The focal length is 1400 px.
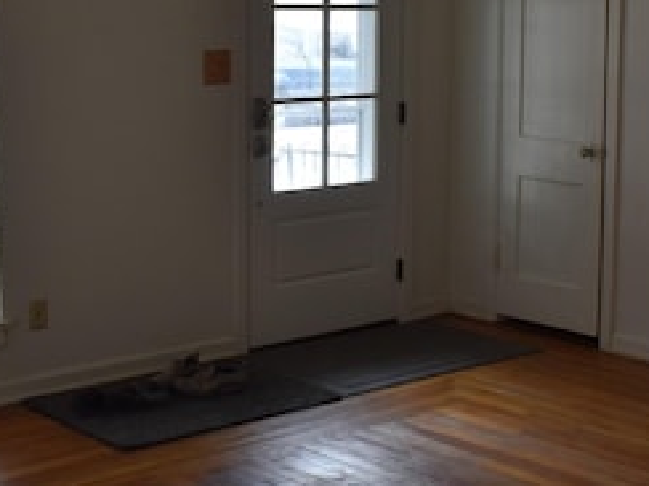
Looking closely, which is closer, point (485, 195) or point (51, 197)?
point (51, 197)

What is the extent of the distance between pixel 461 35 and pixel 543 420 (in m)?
2.11

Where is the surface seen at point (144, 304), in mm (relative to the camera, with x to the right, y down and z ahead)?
(-701, 238, 5488)

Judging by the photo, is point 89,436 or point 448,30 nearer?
point 89,436

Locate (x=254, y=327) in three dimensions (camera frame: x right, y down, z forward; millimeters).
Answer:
(-294, 354, 5856)

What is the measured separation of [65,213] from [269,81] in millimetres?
1067

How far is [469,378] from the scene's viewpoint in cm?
551

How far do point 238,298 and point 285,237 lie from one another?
1.13ft

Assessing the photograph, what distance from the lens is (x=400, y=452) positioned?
4.64m

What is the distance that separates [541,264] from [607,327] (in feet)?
1.42

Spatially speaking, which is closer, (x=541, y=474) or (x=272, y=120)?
(x=541, y=474)

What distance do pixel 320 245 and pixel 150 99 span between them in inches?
43.0

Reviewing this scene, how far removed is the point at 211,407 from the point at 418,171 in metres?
1.82

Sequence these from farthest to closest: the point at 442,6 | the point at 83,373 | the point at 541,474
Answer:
the point at 442,6 > the point at 83,373 > the point at 541,474

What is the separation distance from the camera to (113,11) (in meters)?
5.20

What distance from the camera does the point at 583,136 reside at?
19.4 feet

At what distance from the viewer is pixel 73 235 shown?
17.1ft

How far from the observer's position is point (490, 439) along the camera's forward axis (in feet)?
15.7

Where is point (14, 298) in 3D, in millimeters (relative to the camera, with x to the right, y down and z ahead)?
(-1122, 201, 5096)

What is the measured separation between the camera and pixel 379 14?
6.08 meters

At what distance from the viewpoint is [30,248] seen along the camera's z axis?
16.8 ft

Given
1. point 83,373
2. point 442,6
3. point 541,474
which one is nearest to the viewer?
point 541,474

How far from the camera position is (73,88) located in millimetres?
5134
